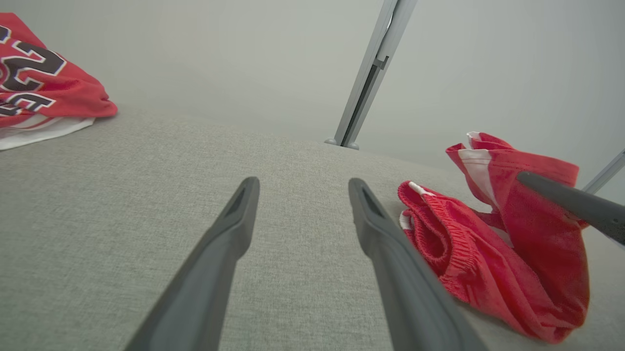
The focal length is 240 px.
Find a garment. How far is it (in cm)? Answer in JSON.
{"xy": [504, 255], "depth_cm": 19.9}
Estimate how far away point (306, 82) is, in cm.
63.5
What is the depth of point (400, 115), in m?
0.711
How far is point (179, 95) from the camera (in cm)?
63.3
